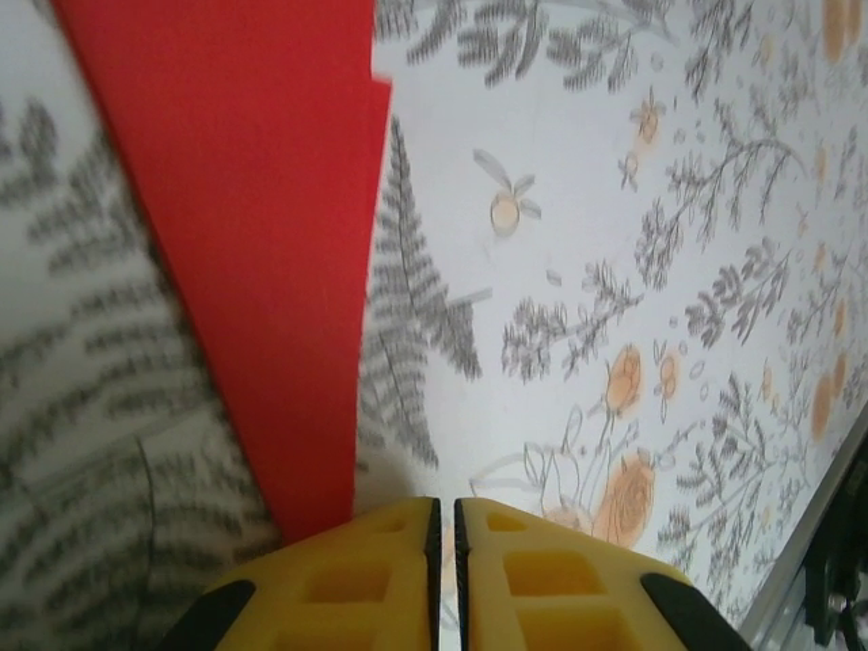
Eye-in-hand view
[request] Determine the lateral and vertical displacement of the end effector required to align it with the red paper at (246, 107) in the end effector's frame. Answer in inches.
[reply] left: 1.1 in and up: 2.7 in
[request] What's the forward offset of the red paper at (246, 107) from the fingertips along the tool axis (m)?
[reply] 0.006 m
